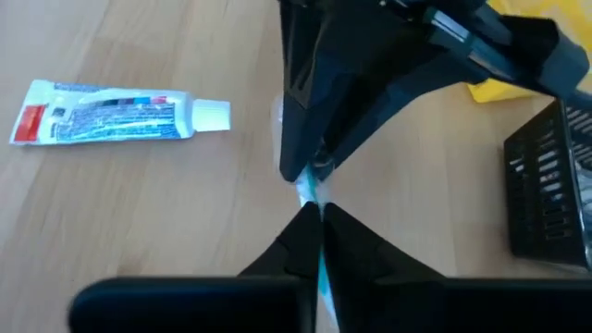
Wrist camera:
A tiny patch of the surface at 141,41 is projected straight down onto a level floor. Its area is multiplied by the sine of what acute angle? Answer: 90 degrees
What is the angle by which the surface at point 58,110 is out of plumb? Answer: 79 degrees
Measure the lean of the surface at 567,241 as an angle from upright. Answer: 9 degrees
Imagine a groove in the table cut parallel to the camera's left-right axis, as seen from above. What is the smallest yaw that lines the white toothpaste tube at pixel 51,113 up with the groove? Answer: 1 degree
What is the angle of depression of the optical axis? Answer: 65 degrees
